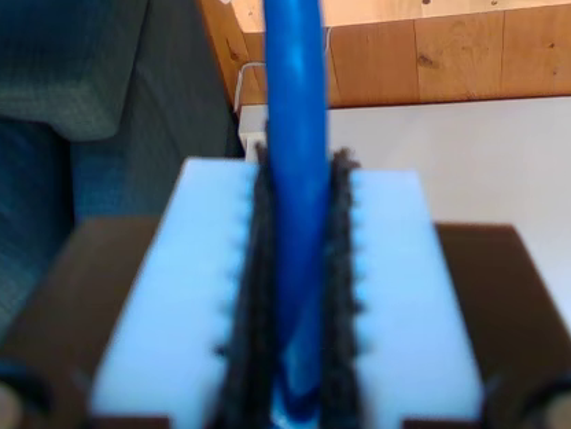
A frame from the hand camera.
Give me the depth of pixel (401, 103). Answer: 2.17 m.
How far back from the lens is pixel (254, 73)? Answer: 2.07 m.
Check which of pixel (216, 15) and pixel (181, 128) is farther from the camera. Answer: Pixel (216, 15).
